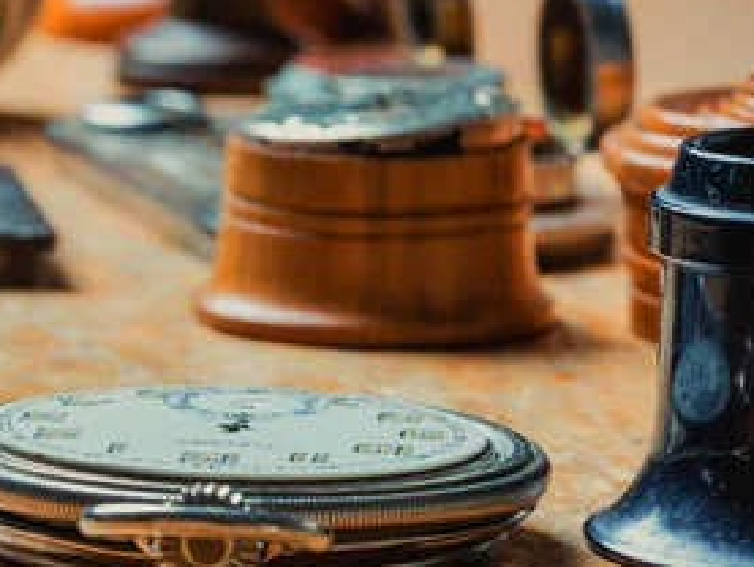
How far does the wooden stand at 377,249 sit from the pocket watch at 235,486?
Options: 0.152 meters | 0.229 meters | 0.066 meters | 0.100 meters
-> 0.100 meters
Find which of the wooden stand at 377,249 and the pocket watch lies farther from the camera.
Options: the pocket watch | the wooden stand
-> the wooden stand
